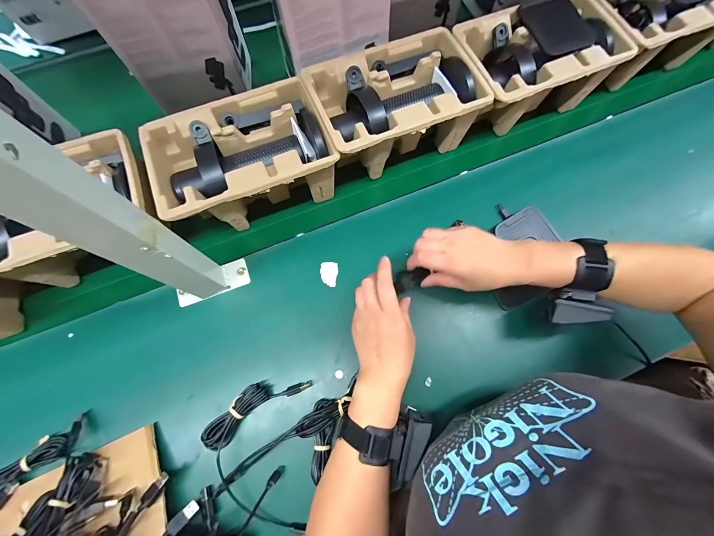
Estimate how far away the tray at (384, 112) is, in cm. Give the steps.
Edge pixels: (325, 132), (480, 73)
True size ≈ 24.8 cm
Apparent size = √((480 − 325)² + (132 − 73)²) = 166 px
Focal length ≈ 300 px
Distance from the camera = focal length × true size / apparent size = 300 × 24.8 / 166 = 44.8 cm
